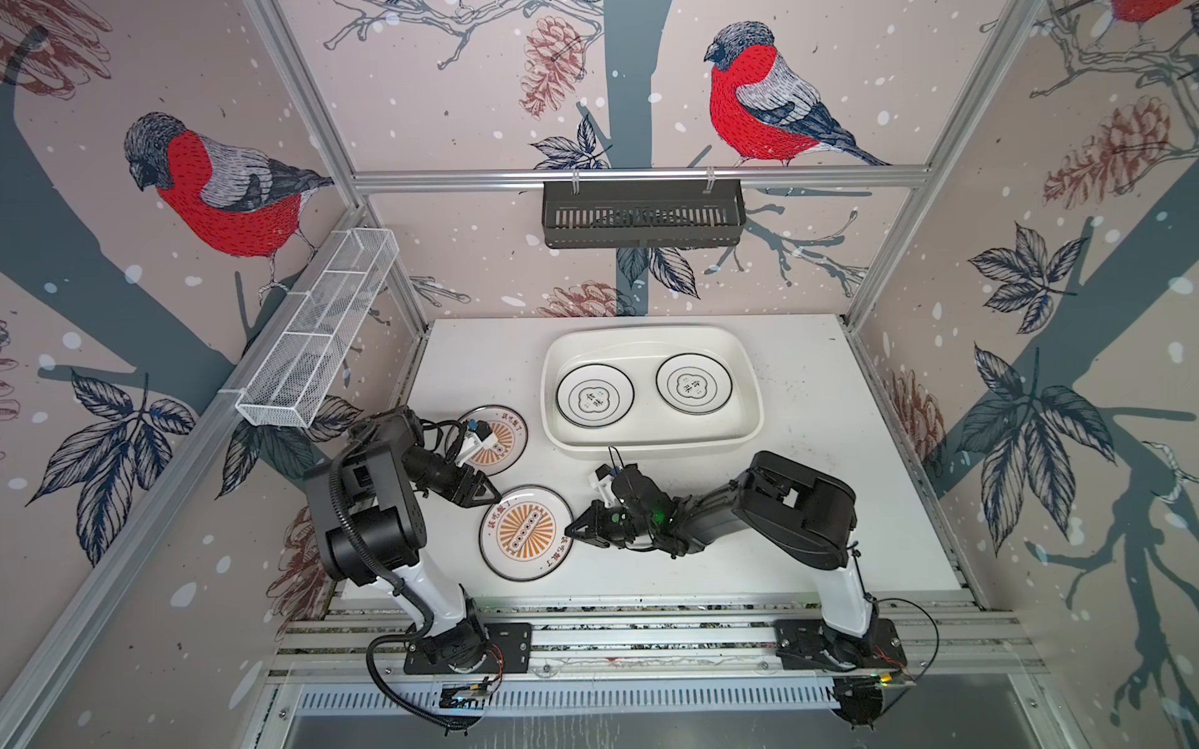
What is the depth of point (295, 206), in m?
0.82
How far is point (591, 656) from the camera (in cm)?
74.4
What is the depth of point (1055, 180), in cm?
67.2
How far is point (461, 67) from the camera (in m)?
0.81
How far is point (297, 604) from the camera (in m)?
0.80
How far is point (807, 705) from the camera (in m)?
0.70
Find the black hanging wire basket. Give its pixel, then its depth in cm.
(613, 213), 108.0 cm
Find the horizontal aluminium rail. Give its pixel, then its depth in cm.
(273, 174), 77.0 cm
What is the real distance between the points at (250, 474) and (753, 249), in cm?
109.7
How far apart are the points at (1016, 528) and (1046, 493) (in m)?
0.10
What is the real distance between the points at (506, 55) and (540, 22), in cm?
8.1
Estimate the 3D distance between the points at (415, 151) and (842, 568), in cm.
101.9
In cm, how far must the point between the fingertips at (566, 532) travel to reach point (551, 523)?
3.8
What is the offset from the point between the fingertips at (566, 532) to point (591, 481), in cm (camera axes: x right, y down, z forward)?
4.6, -9.3, 1.8
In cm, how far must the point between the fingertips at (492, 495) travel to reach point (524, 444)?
14.3
